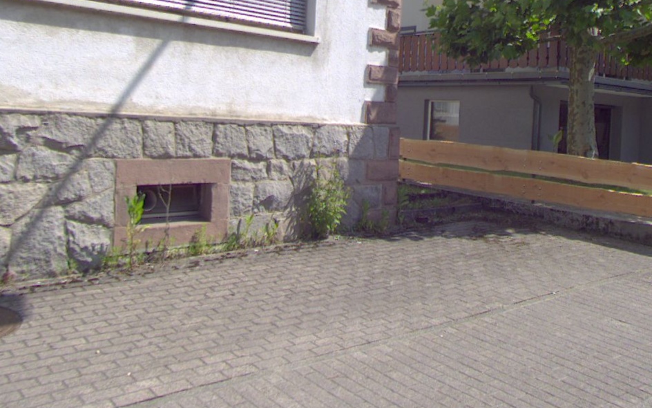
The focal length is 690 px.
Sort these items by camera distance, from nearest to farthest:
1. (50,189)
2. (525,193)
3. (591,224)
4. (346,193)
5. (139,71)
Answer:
(50,189)
(139,71)
(346,193)
(591,224)
(525,193)

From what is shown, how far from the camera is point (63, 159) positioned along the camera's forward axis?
5.11 metres

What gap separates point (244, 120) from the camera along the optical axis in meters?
6.09

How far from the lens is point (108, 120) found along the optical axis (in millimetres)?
5265

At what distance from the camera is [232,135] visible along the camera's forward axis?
6055 millimetres

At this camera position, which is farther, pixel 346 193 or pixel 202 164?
pixel 346 193

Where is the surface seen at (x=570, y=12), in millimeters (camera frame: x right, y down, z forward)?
(3147, -2361, 8539)

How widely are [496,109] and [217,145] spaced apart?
27.0 ft

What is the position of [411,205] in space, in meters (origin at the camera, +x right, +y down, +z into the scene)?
(1.00, 0.00, 7.98)

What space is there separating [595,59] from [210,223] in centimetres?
694

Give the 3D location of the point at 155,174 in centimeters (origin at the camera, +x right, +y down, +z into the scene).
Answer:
(-138, -24, 560)

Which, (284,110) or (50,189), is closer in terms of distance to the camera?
(50,189)

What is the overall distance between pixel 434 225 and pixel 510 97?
5.96 meters

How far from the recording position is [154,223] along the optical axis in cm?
572

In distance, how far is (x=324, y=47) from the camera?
676 centimetres

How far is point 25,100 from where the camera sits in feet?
16.1

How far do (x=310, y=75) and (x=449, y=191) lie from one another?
3229mm

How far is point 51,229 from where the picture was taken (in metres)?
5.07

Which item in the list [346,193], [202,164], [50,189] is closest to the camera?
[50,189]

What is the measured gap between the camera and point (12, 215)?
4.90m

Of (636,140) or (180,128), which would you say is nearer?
(180,128)

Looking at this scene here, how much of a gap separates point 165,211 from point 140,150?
1.89 feet

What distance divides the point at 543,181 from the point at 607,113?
8.08 m
